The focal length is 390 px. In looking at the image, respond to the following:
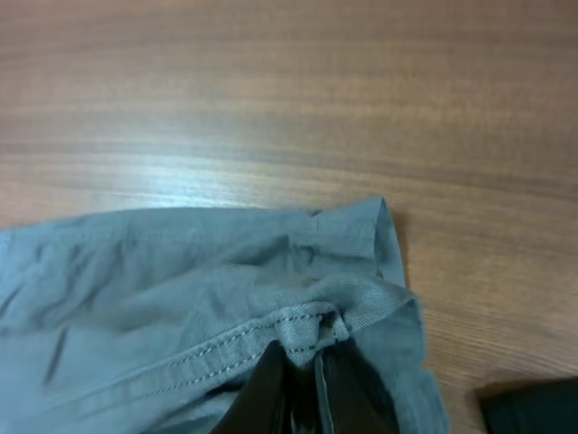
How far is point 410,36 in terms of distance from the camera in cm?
35.2

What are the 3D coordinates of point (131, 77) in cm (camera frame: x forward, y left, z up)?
(45.8, 18.3, 16.2)

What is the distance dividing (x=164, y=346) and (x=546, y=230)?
31.0cm

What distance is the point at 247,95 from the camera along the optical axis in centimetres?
39.6

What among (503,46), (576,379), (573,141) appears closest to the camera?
(576,379)

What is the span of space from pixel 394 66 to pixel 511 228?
0.173 metres

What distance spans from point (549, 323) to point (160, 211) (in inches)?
13.53

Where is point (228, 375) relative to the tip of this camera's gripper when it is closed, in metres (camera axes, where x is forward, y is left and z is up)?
(0.192, 0.047, -0.081)

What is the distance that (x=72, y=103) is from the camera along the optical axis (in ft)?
1.577

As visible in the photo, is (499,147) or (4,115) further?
(4,115)

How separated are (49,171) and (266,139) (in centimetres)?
27.5

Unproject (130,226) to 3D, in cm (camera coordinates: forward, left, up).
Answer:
(39.1, 15.7, -0.9)

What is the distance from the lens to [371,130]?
13.47 inches

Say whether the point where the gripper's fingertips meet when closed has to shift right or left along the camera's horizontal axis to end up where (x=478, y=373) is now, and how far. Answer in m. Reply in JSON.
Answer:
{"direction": "right", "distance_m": 0.132}

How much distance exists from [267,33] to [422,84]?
0.173 meters

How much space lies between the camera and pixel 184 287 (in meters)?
0.341

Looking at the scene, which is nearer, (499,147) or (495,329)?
(495,329)

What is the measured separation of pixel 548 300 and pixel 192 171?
324mm

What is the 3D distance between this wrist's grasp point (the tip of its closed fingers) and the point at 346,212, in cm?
21.9

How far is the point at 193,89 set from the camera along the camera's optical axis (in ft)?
1.384

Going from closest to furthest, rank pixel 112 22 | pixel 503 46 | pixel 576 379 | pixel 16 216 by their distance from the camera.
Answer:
pixel 576 379
pixel 503 46
pixel 16 216
pixel 112 22

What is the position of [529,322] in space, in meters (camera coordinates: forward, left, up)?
(0.268, -0.168, -0.074)

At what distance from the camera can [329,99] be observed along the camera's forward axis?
1.194ft

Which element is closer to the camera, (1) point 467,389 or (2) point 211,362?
(1) point 467,389

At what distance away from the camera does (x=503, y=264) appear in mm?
282

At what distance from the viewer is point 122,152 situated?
43.3 cm

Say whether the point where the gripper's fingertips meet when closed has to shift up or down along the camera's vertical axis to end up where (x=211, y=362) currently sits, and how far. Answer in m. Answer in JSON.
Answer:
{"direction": "down", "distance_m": 0.076}
